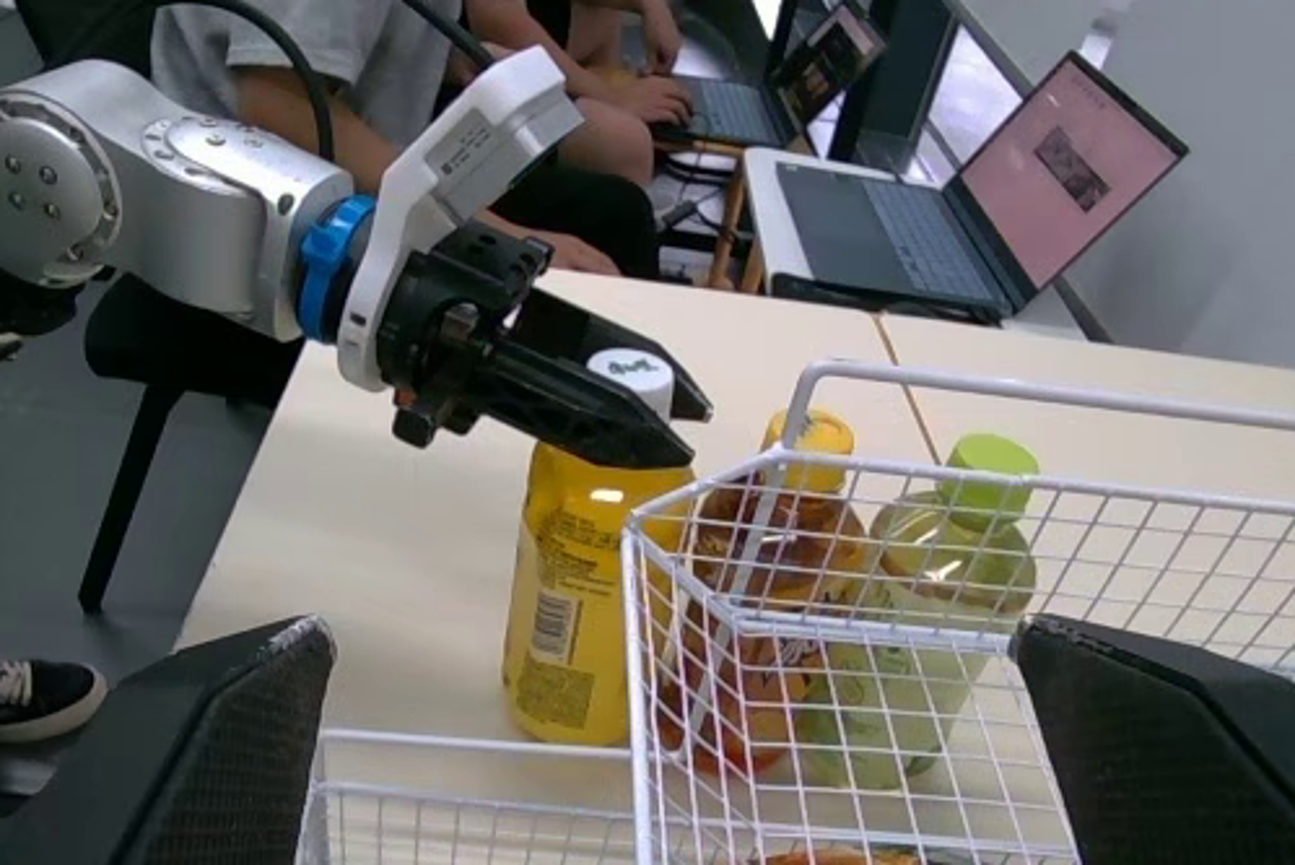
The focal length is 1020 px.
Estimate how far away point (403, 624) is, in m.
0.460
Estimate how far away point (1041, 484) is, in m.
0.262
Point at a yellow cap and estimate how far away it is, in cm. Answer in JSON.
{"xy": [826, 432], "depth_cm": 34.7}
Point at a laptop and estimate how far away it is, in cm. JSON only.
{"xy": [971, 248], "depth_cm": 107.9}
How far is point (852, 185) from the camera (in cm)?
118.0
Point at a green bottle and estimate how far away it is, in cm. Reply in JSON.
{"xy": [953, 554], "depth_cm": 36.0}
